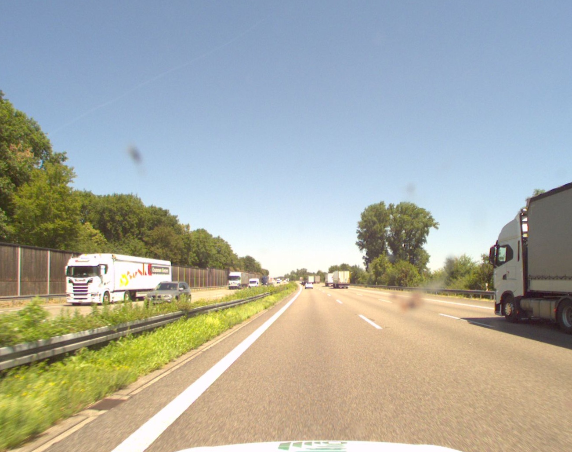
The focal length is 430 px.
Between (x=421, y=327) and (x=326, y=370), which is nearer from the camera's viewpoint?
(x=326, y=370)

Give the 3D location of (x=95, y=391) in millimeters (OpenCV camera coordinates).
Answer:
(-2550, 2199, 5630)

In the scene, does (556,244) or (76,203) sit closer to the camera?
(556,244)

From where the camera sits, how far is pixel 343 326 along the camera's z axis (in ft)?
47.5

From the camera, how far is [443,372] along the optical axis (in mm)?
6678

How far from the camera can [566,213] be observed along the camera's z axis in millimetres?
11529

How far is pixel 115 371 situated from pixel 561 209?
1201cm

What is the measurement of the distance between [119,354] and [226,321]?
279 inches

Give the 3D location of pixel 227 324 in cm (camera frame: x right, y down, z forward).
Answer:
(-197, 334, 1426)

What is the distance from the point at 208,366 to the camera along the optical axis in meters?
7.89

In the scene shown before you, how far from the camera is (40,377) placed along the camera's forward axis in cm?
585

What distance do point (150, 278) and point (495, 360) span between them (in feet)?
125

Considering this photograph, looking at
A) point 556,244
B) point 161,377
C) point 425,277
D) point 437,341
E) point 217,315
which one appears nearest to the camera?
point 161,377

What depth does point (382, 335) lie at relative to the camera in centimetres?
1162

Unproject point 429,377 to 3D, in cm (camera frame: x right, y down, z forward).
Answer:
(225, 234, 631)

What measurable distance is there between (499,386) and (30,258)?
135 feet

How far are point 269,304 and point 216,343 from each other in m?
17.6

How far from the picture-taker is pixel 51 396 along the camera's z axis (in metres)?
5.01

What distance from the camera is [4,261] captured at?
34.9 metres

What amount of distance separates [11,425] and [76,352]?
357 centimetres

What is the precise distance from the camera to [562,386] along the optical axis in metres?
5.50

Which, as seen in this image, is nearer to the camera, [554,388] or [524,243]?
[554,388]

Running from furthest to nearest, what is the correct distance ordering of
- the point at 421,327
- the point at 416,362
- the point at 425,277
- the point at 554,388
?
the point at 425,277 > the point at 421,327 > the point at 416,362 > the point at 554,388
